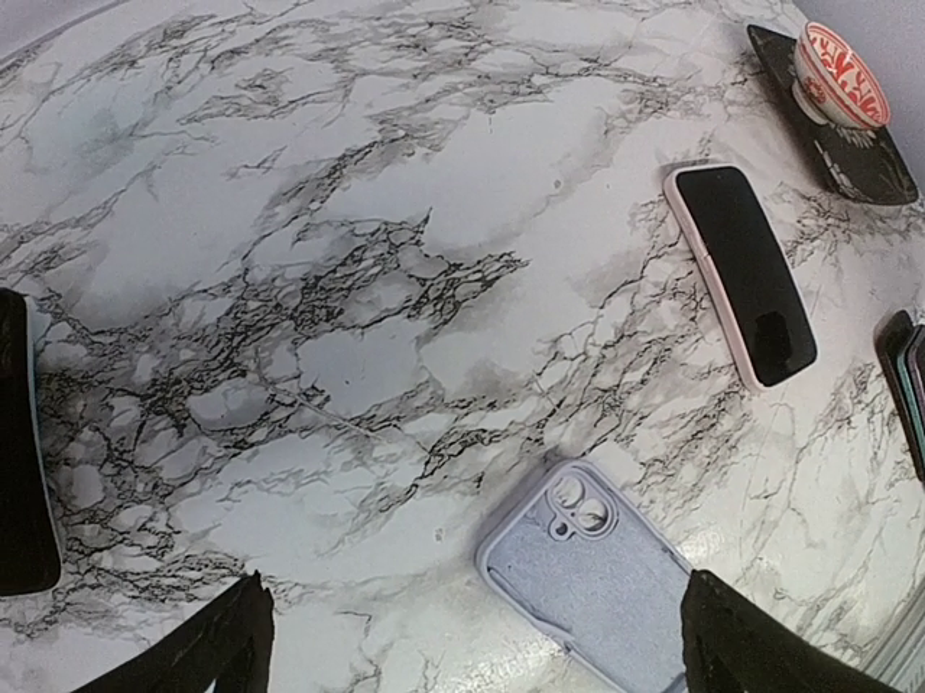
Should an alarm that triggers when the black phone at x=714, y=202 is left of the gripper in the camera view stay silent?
yes
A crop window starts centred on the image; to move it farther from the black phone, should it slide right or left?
left
